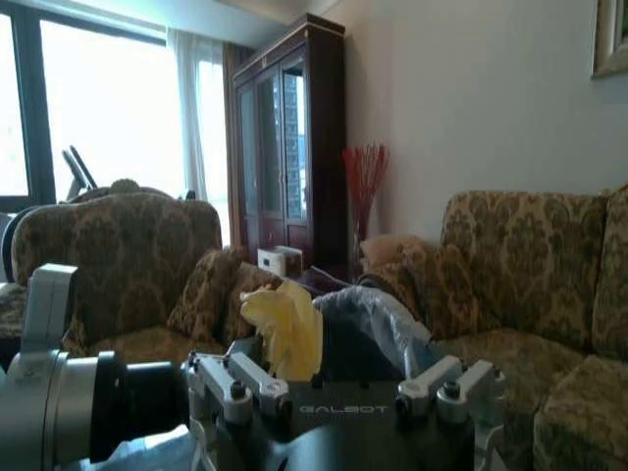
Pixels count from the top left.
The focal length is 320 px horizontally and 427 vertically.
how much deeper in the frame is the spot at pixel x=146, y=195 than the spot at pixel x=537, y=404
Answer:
Along the viewing axis, the spot at pixel x=146, y=195 lies beyond the spot at pixel x=537, y=404 by 0.77 m.
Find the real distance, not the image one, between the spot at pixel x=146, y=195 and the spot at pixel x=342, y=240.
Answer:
The distance of the spot at pixel x=146, y=195 from the spot at pixel x=342, y=240 is about 1.74 m.
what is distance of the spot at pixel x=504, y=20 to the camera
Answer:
The estimated depth of the spot at pixel x=504, y=20 from the camera is 1.90 m.
